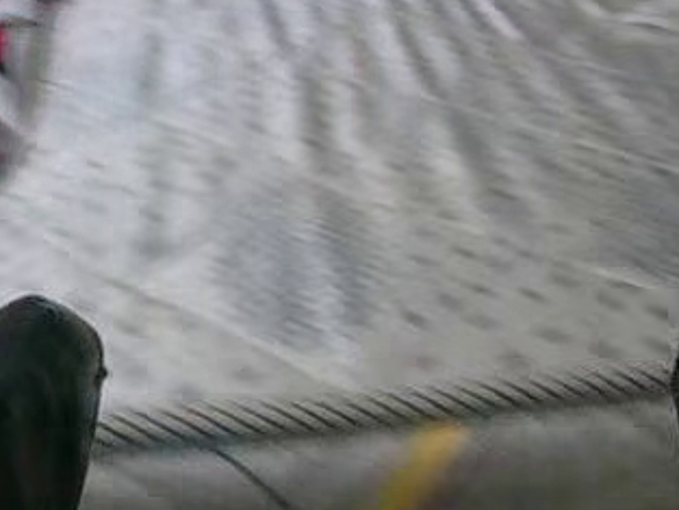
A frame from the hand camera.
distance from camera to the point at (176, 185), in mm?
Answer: 355 mm.
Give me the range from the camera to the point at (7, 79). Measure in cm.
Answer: 39.0 cm.
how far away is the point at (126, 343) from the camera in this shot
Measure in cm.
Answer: 26.6 cm.
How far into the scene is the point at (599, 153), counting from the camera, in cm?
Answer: 40.1 cm.
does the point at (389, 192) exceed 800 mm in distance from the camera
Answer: No.
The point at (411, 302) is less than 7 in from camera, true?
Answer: No.
